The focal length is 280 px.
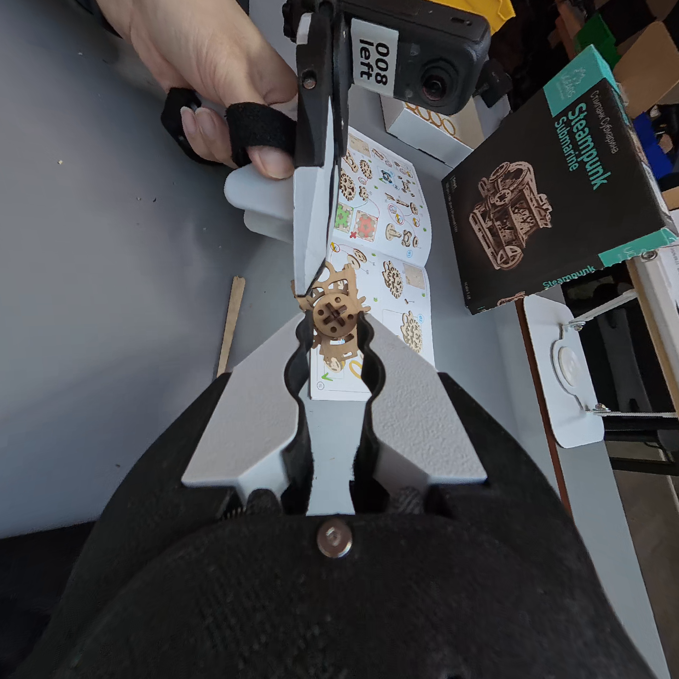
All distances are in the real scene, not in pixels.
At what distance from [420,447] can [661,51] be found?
7.862 feet

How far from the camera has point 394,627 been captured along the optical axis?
0.04 meters

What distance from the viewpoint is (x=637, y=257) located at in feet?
1.04

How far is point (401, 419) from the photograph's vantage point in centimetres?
7.7

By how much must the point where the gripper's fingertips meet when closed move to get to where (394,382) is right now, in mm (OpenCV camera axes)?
(19, 27, -63)

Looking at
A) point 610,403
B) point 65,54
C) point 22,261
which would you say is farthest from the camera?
point 610,403

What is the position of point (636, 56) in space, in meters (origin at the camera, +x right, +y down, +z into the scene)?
(1.497, -1.430, 1.438)

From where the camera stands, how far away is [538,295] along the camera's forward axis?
46.6cm

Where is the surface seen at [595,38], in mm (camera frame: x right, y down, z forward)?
(1371, -1613, 1524)

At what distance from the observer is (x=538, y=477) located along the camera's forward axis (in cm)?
6.4

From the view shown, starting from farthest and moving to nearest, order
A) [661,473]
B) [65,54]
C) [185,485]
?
[661,473], [65,54], [185,485]

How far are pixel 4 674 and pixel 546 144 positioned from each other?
48.8cm

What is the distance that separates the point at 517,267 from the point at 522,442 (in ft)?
0.68

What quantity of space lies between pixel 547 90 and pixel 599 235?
16.4 cm

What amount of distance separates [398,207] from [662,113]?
2.19 meters

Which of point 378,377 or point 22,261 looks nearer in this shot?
point 378,377

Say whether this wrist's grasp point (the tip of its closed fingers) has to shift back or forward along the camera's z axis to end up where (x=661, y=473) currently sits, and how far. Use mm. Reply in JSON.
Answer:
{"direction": "forward", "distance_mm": 1194}

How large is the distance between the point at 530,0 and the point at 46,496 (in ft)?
9.84

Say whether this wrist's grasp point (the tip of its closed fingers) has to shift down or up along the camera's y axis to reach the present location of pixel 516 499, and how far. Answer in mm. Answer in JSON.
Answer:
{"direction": "down", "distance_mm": 47}

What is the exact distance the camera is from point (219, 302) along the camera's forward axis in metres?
0.20

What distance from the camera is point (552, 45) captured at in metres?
1.71

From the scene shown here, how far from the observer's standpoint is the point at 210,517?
5.7 centimetres

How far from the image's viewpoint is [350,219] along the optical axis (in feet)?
0.89

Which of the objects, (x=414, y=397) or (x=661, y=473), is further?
(x=661, y=473)

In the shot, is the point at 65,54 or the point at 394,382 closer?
the point at 394,382

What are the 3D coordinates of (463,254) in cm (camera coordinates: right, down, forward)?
(15.6, -10.7, 35.9)

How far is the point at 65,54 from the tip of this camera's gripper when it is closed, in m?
0.25
